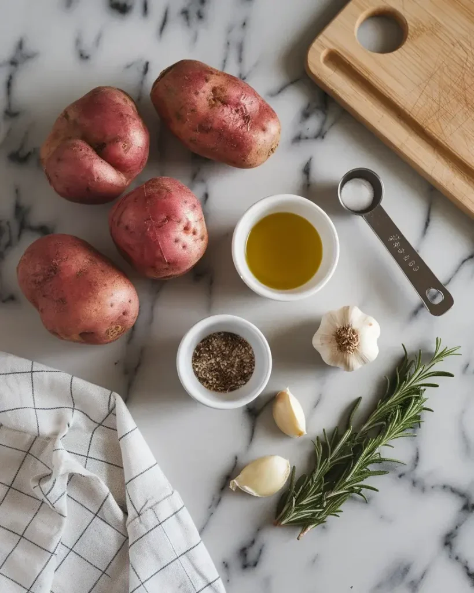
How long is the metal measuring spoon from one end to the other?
approx. 0.120 metres
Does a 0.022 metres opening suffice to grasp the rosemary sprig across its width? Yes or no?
no
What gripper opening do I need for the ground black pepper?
approx. 0.043 metres
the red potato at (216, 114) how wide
approx. 0.057 metres
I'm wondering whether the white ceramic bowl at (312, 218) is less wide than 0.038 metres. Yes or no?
no
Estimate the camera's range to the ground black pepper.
approx. 0.580 metres
